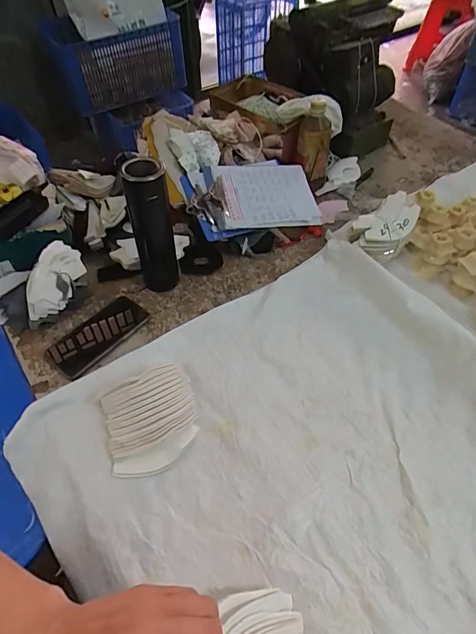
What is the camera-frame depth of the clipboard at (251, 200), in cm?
78.2
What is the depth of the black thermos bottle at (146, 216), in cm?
64.1
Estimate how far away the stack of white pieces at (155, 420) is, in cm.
53.3
